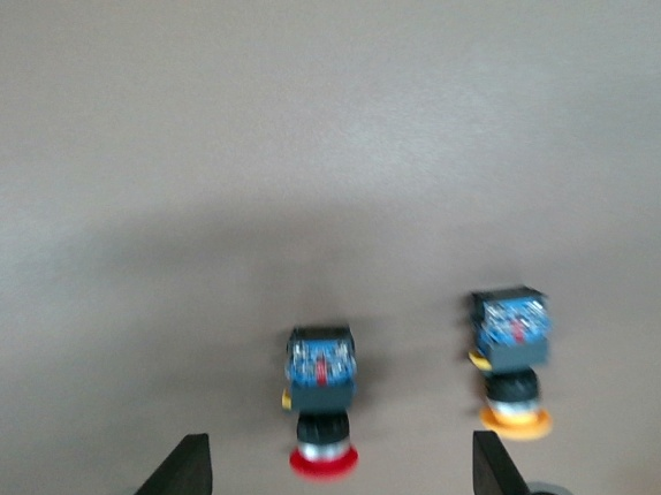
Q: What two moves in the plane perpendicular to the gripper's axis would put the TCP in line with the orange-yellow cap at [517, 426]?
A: 9.0 cm to the right; 2.9 cm down
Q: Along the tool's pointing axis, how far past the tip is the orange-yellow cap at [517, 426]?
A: 7.1 cm
